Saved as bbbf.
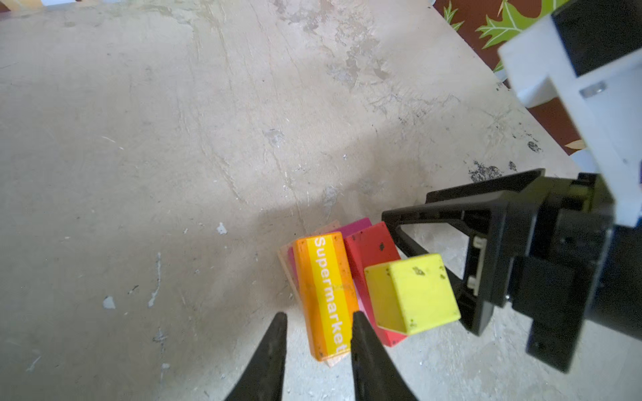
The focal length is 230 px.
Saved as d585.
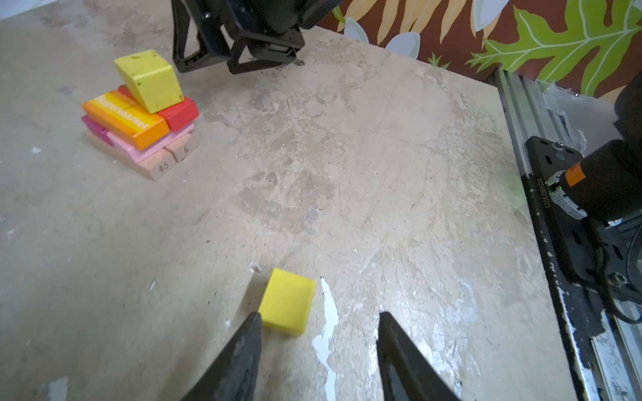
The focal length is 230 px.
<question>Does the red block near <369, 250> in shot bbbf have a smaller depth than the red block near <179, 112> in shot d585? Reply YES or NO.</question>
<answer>YES</answer>
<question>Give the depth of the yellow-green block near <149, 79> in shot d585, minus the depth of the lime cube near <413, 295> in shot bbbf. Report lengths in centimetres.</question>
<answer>6.4</answer>
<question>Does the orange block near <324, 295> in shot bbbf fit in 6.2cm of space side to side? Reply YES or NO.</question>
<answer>YES</answer>
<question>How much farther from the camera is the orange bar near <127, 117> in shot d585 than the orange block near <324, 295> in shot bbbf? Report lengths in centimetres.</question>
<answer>5.7</answer>
